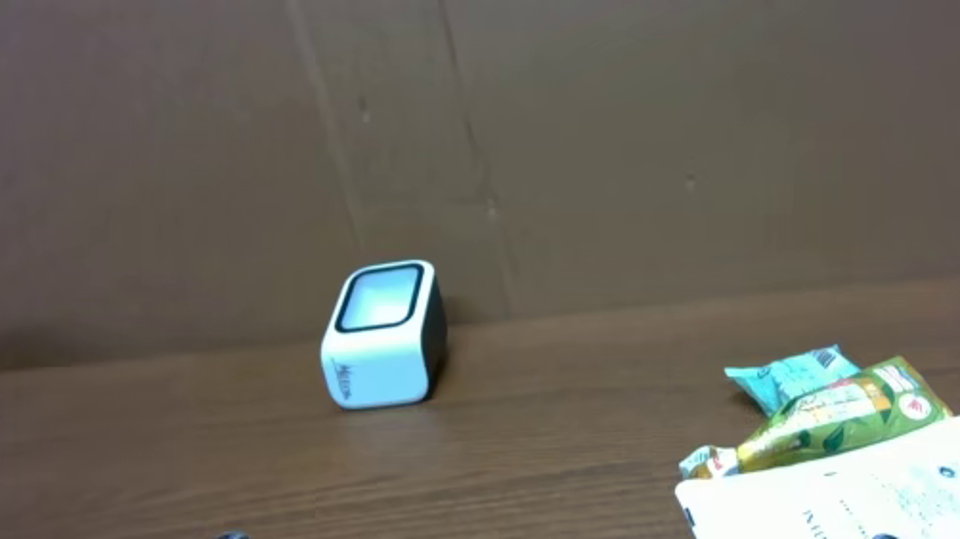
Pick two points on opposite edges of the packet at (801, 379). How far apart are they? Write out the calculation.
Real span: about 7.3 cm
Edges: (747, 391), (857, 367)
Apparent span = sqrt((857 - 747)^2 + (391 - 367)^2) = 113 px
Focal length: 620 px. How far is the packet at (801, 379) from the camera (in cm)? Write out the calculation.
Depth = focal length * real span / apparent span = 620 * 7.3 / 113 = 40.1 cm
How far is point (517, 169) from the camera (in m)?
0.59
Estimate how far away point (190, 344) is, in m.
0.74
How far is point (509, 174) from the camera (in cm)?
59.6
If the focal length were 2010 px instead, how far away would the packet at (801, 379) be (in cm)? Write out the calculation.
Depth = focal length * real span / apparent span = 2010 * 7.3 / 113 = 129.8 cm
